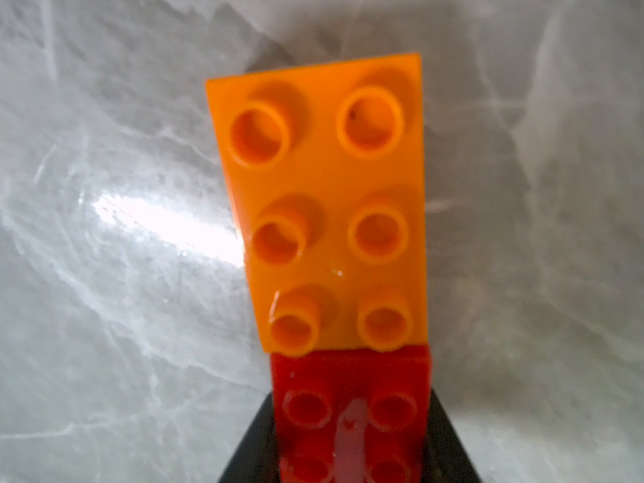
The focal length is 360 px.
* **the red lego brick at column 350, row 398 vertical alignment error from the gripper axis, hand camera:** Up 2.5 centimeters.
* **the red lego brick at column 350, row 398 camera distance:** 7.0 centimeters.
